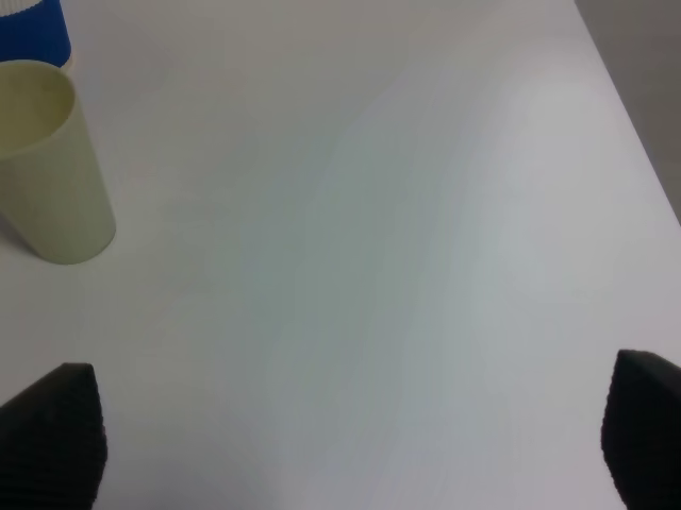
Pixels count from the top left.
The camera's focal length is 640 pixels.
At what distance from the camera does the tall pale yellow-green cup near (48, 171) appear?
Roughly 12.9 inches.

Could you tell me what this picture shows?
A mostly empty white tabletop with a pale green cup and part of a blue object at the left, and two black gripper fingers at the lower edges.

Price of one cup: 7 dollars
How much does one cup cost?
7 dollars

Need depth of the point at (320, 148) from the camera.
The camera is 18.4 inches from the point at (320, 148).

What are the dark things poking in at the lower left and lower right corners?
The gripper's fingers

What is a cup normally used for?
A cup is normally used for holding drinks.

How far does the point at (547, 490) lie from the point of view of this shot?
Roughly 12.6 inches.

